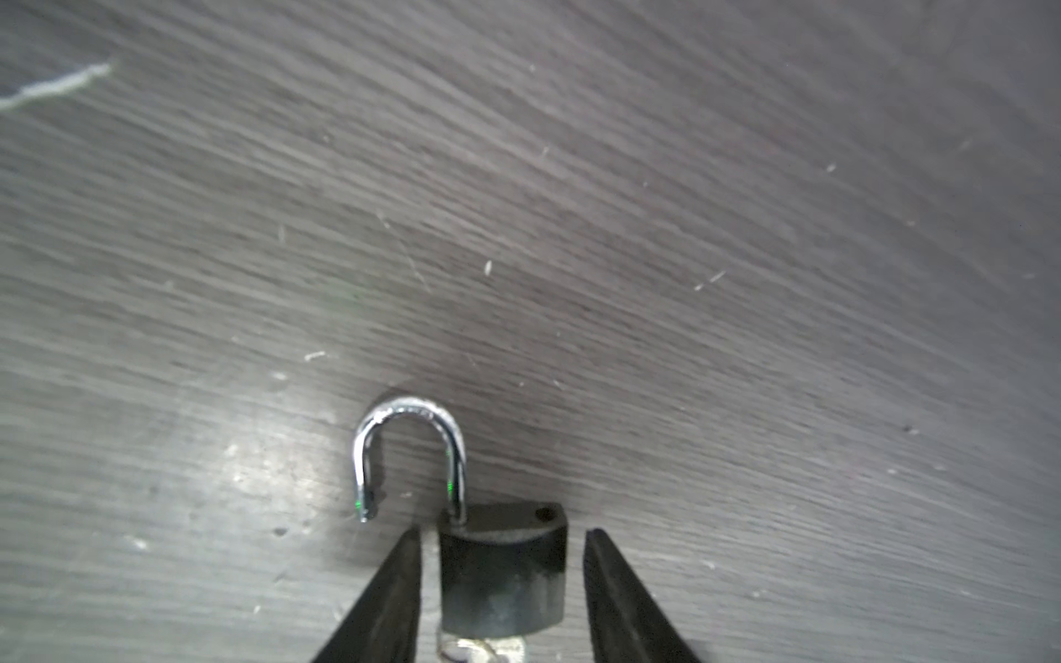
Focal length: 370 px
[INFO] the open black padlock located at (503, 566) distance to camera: 0.085 meters
